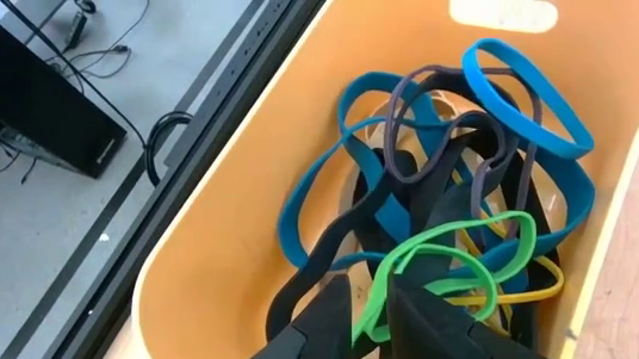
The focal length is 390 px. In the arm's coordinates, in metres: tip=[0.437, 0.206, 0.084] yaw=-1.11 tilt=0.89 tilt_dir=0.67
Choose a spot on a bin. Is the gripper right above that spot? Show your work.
Bin: pixel (616, 51)
Where the gripper would land: (379, 312)
Error right in the image ≈ 0.103 m
Error up in the image ≈ 0.097 m
Image right, in the arm's axes = (cos(yaw), sin(yaw)) = (cos(-1.11), sin(-1.11)) = (0.445, -0.896)
Image up, in the arm's axes = (-sin(yaw), cos(yaw)) = (0.896, 0.445)
Move = error right * image right + error up * image up = 0.103 * (0.445, -0.896) + 0.097 * (0.896, 0.445) = (0.133, -0.049) m
Goal = tip + move = (0.437, 0.206) + (0.133, -0.049) = (0.570, 0.157) m
Length of the move = sqrt(0.133^2 + (-0.049)^2) = 0.142 m
Lined up (within 0.02 m)? 0.142 >= 0.02, so no
